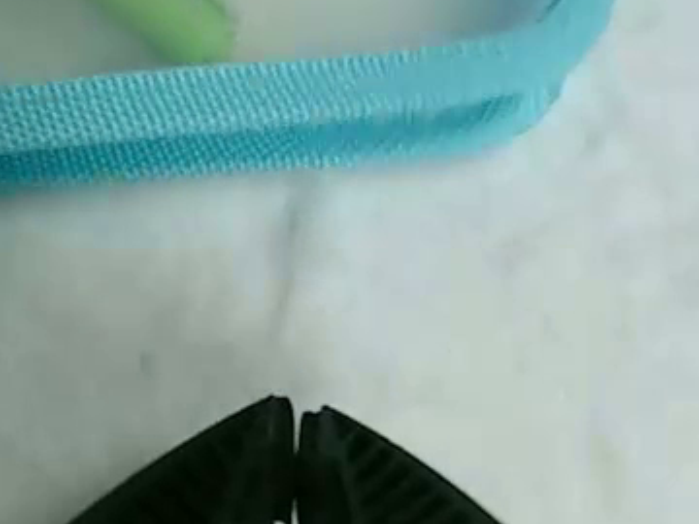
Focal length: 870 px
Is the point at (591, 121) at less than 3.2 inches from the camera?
no
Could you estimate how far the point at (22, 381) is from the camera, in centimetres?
roughly 15.2 centimetres
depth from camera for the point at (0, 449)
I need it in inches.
roughly 5.9 inches
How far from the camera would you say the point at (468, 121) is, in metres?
roughly 0.171 metres
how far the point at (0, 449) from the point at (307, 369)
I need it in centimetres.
roughly 5.5 centimetres
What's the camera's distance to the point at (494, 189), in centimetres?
roughly 17.1 centimetres
